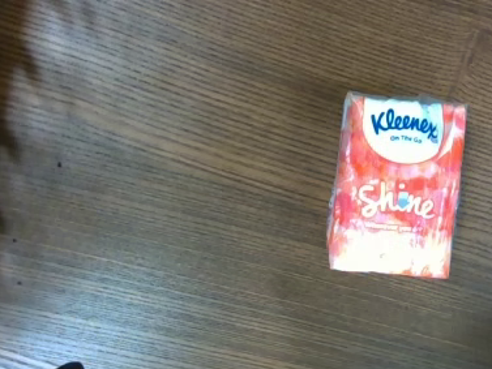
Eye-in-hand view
Where along the depth axis is the tissue pack, counting from the camera (cm)?
17.4 cm
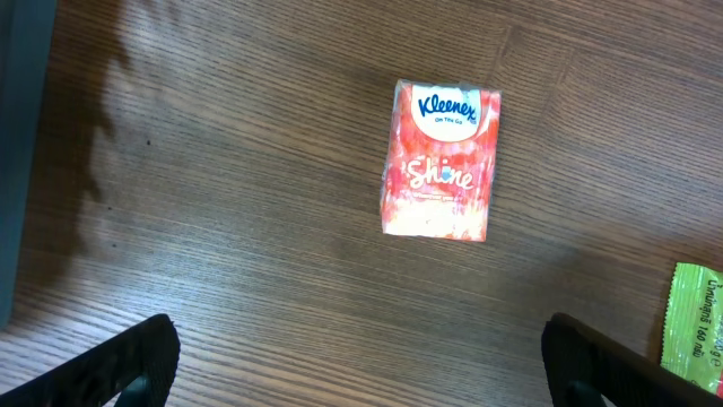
Where along the depth axis is the red Kleenex tissue pack, counting from the camera (cm)?
17.4 cm
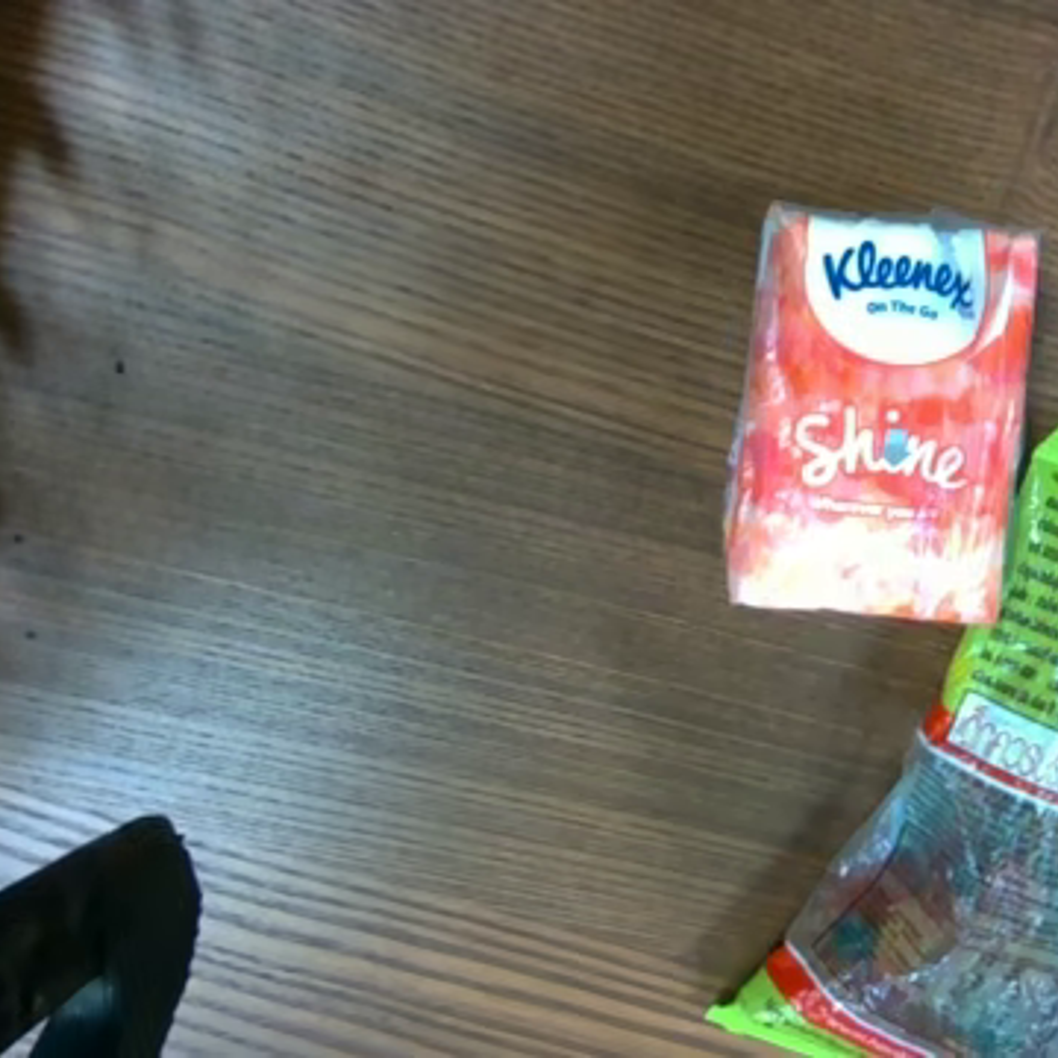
Where along the depth axis is the orange Kleenex tissue pack, counting from the camera (cm)?
17.4 cm
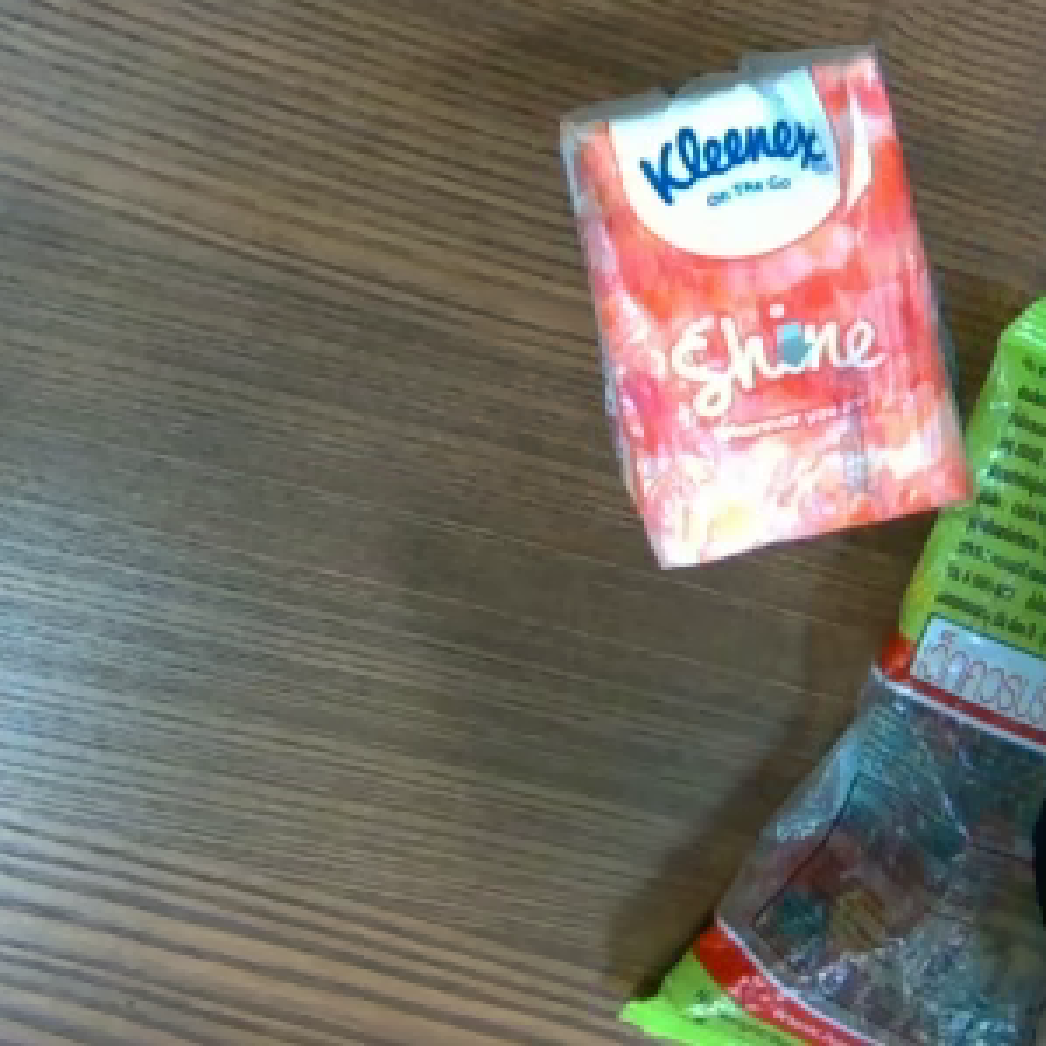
Where along the depth axis is the Kleenex pack, counting from the camera (cm)?
17.6 cm
